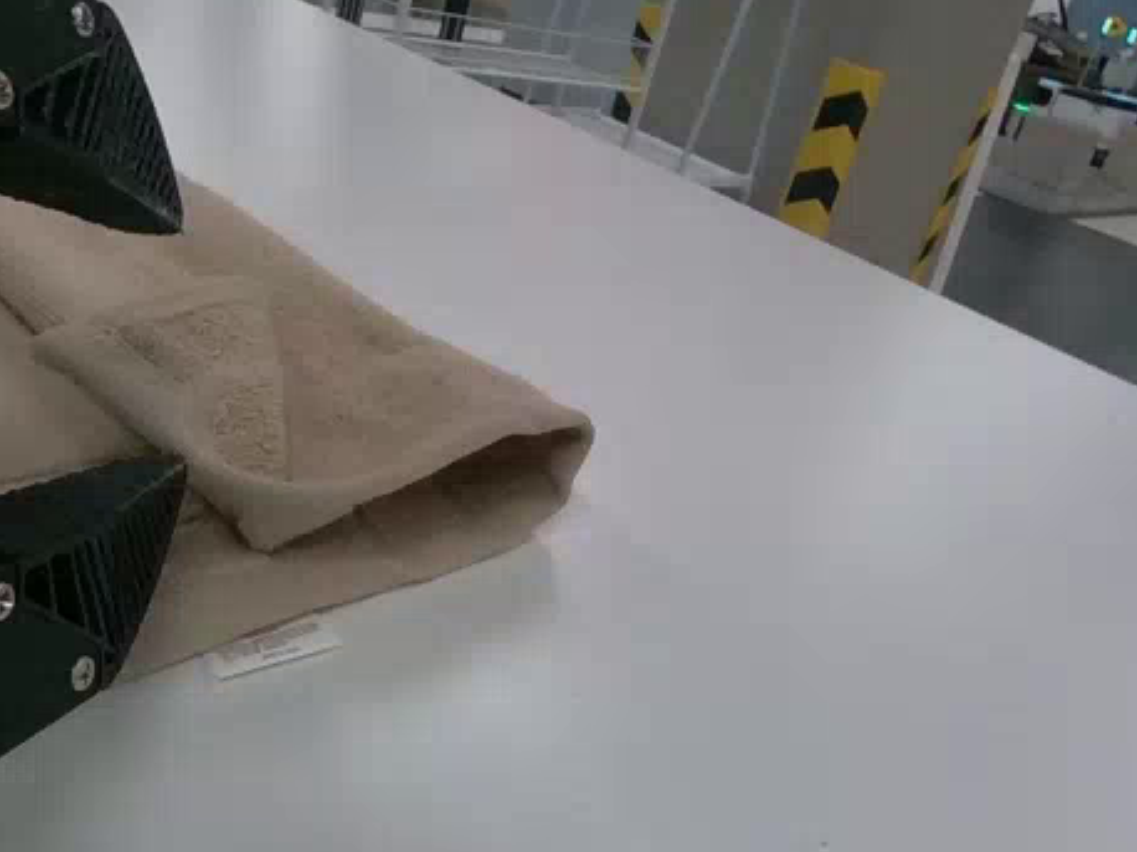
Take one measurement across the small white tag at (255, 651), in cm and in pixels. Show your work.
Actual span ~ 2.7 cm
Opposite edges: (211, 664), (330, 631)
Apparent span = sqrt((330 - 211)**2 + (664 - 631)**2) = 123 px
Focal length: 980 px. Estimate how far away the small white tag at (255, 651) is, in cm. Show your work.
Distance = focal length * actual span / apparent span = 980 * 2.7 / 123 = 21.5 cm
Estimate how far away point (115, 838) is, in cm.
16.8
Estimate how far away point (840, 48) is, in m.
2.28
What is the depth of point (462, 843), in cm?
18.2
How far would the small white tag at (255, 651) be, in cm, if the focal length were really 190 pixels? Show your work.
Distance = focal length * actual span / apparent span = 190 * 2.7 / 123 = 4.2 cm
